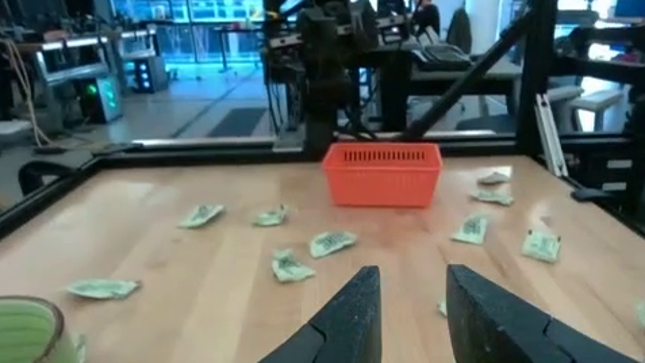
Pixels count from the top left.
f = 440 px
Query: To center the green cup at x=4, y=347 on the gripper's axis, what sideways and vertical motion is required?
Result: 0.194m to the left, 0.087m down
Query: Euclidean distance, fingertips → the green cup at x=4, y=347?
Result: ~0.228m
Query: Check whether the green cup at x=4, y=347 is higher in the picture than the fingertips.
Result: no
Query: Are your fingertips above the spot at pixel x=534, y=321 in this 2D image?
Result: yes
